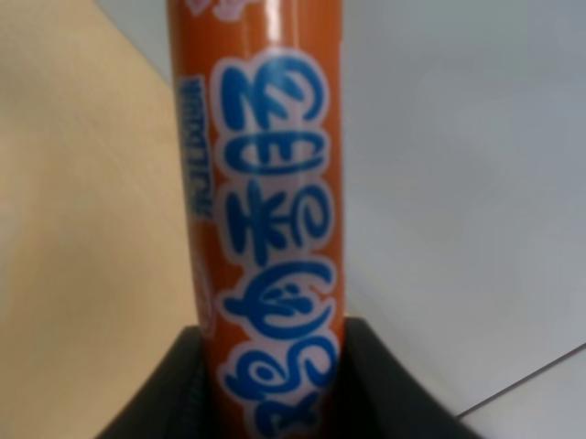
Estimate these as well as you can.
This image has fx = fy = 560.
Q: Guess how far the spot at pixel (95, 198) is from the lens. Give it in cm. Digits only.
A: 40.0
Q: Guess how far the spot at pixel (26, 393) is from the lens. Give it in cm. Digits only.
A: 36.1
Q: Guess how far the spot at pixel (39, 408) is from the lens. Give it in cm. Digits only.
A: 36.0
